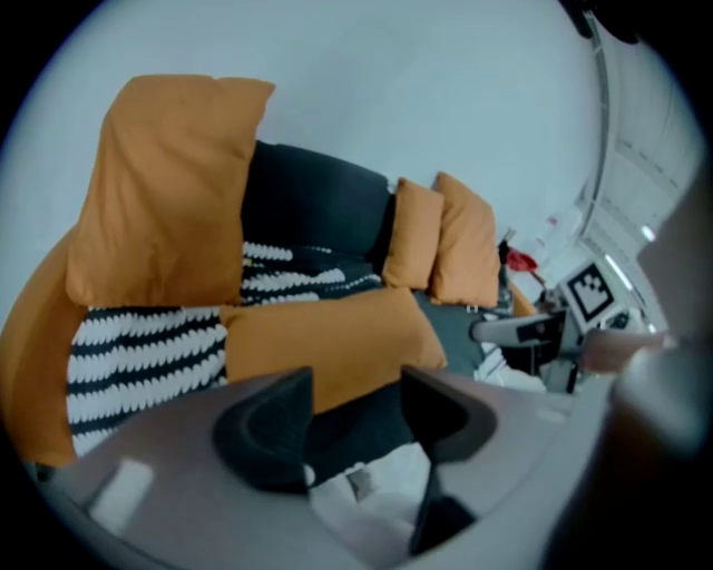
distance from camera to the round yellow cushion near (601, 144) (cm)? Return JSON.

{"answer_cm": null}

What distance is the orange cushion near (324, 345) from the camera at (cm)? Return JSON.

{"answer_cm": 20.8}

